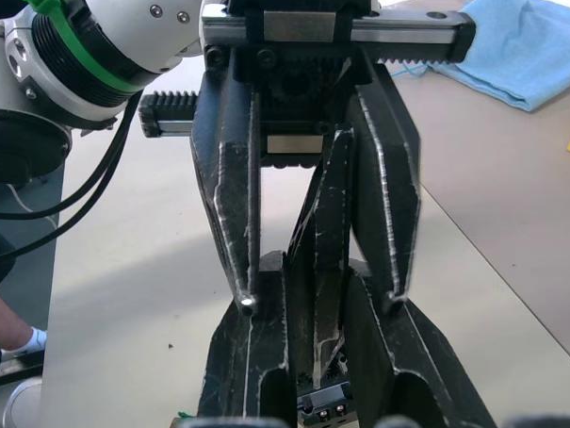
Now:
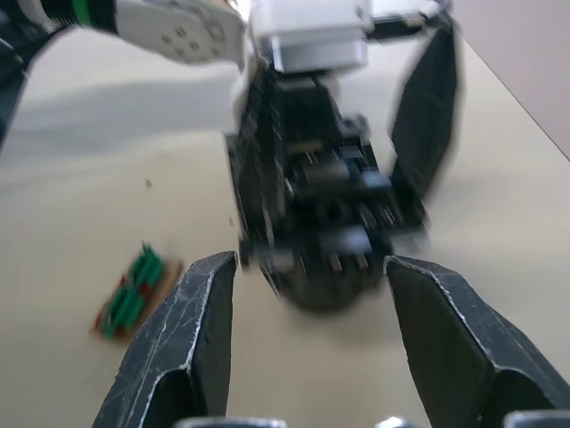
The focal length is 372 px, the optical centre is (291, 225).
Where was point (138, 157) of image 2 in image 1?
[159, 322]
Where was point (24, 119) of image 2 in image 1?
[60, 299]
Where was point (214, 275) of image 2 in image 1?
on the gripper
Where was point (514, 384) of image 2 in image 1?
on the gripper
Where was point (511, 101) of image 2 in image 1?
[441, 214]
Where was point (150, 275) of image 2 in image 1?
out of view
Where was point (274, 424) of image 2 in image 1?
on the gripper
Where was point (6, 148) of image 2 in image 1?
[51, 330]
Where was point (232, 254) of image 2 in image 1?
on the gripper
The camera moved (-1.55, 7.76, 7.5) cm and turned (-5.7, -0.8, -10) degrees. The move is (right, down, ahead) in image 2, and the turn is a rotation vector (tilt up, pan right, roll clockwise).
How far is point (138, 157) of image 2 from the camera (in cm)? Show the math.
In image 1: (159, 322)
Lens distortion: small
With the camera's turn undone = (159, 322) rotated by (5.7, 0.8, 10) degrees = (156, 260)
Shift in y = 260 - 157 = 103 px
Pixels from centre = 260 - 225 = 35 px
Depth = (focal length * move down - pixels from centre * move ahead) / shift = (372 * 7.76 - 35 * 7.5) / 103 = (2886.72 - 262.5) / 103 = 2624.22 / 103 = 25.5 cm
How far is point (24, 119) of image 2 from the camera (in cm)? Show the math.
In image 1: (60, 299)
Lens distortion: too large to triangulate
Estimated depth: about 27.6 cm
